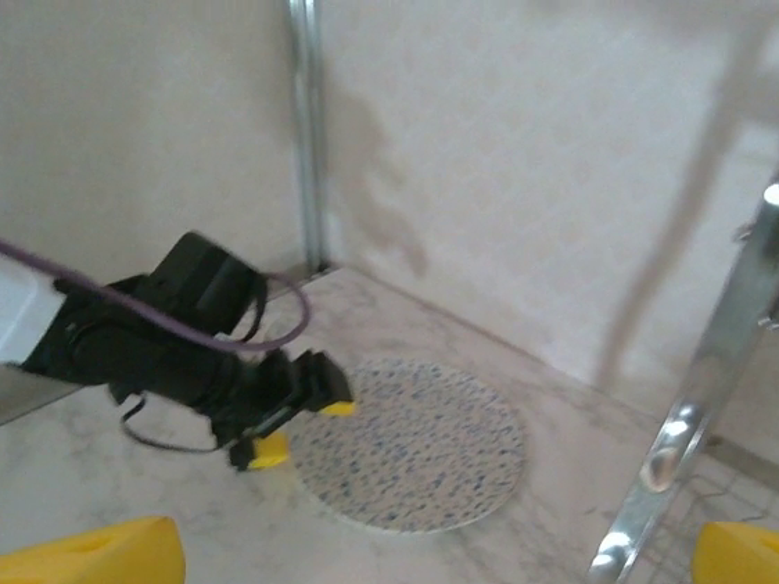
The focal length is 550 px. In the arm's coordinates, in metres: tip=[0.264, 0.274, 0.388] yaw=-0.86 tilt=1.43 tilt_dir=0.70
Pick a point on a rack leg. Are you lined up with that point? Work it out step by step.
Rack leg: pixel (699, 402)
Where the gripper would land if lowered straight down: below the image
Error right in the image ≈ 0.153 m
Error up in the image ≈ 0.177 m
Image right, in the arm's axes = (cos(yaw), sin(yaw)) = (cos(-0.86), sin(-0.86)) = (0.652, -0.758)
Image up, in the arm's axes = (-sin(yaw), cos(yaw)) = (0.758, 0.652)
Move = error right × image right + error up × image up = 0.153 × (0.652, -0.758) + 0.177 × (0.758, 0.652) = (0.234, -0.001) m
Goal = tip + move = (0.264, 0.274) + (0.234, -0.001) = (0.498, 0.273) m
Distance to move = √(0.234² + (-0.001)²) = 0.234 m
Lined up (within 0.02 m)? 0.234 ≥ 0.02, so no
